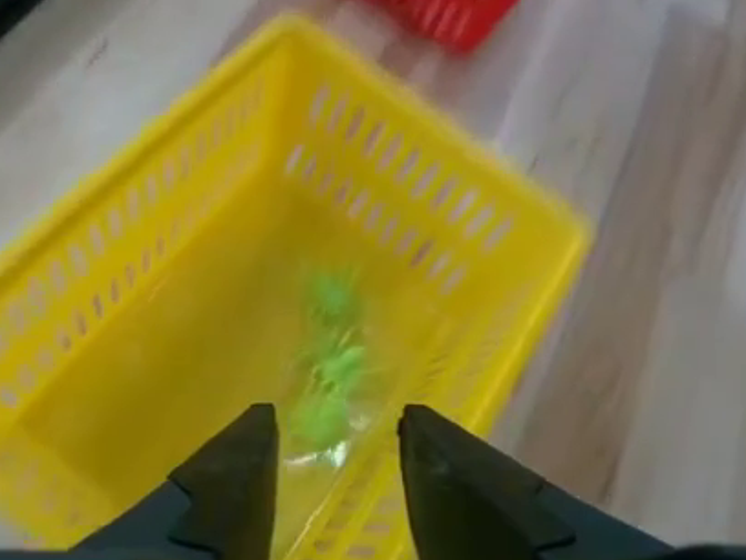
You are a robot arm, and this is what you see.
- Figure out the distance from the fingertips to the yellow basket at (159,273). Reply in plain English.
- The yellow basket at (159,273) is located 104 millimetres from the end effector's fingertips.
